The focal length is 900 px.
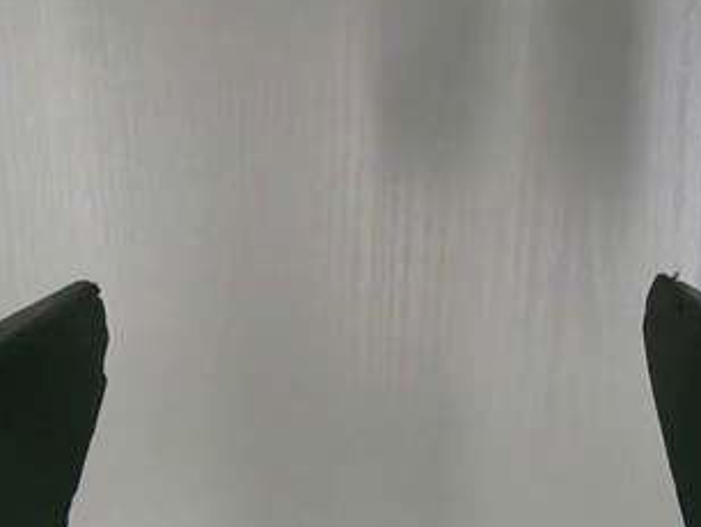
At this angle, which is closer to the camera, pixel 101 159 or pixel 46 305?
pixel 46 305

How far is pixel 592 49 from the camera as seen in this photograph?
0.23m

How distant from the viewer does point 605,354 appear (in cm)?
25.6

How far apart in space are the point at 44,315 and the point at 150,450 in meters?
0.19

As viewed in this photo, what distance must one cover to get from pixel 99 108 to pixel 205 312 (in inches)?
2.73

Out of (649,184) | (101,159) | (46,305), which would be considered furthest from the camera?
(101,159)

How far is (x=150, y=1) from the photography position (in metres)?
0.25

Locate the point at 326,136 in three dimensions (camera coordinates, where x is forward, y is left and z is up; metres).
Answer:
(0.255, 0.007, 0.036)

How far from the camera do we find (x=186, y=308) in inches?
11.14

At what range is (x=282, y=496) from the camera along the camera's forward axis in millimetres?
297

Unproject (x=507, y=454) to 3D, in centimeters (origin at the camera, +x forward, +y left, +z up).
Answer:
(27.4, -4.7, -5.7)

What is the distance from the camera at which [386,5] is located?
23.9 centimetres

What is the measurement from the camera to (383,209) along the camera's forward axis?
0.26 meters

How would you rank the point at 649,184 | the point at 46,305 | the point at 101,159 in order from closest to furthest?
the point at 46,305 → the point at 649,184 → the point at 101,159

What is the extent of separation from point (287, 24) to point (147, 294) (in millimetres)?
96

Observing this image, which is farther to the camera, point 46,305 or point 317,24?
point 317,24

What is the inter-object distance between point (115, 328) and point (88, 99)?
7.3 centimetres

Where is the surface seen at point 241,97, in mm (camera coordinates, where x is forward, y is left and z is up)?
(257, 31, 48)

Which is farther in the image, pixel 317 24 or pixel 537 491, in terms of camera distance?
pixel 537 491

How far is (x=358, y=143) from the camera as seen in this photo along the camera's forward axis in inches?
9.97

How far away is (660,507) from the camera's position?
10.53 inches

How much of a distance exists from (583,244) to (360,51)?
0.08 meters

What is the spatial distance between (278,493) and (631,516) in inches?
4.33
